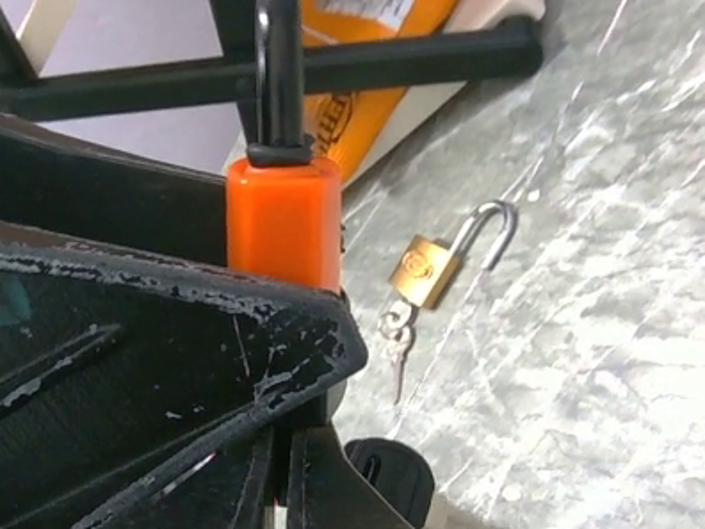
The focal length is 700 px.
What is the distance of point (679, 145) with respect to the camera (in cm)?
28.5

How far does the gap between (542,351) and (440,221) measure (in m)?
0.123

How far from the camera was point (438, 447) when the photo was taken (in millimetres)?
315

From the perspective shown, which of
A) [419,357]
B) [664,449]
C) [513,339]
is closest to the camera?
[664,449]

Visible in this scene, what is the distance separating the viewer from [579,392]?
0.268m

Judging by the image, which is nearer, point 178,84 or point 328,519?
point 328,519

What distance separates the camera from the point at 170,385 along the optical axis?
0.339 feet

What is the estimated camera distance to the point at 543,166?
345 millimetres

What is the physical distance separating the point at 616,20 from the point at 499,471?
222 millimetres

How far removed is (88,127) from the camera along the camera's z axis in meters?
0.752

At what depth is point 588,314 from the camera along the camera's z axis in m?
0.282

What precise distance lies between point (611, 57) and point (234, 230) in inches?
11.19

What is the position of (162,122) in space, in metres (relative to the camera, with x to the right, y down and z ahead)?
(-0.213, -0.158, 0.787)

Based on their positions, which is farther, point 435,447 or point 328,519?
point 435,447

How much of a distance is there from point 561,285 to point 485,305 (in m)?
0.043

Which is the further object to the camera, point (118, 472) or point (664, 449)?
point (664, 449)

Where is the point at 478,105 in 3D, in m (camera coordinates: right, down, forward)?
(0.072, -0.090, 0.416)

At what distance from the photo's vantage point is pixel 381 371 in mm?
376

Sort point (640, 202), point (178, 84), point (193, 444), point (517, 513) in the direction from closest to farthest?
1. point (193, 444)
2. point (517, 513)
3. point (640, 202)
4. point (178, 84)

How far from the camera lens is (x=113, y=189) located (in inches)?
5.69

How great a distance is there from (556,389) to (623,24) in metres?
0.182

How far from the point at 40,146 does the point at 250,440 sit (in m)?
0.077

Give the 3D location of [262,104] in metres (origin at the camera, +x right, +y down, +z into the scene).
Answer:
(-0.014, -0.025, 0.111)
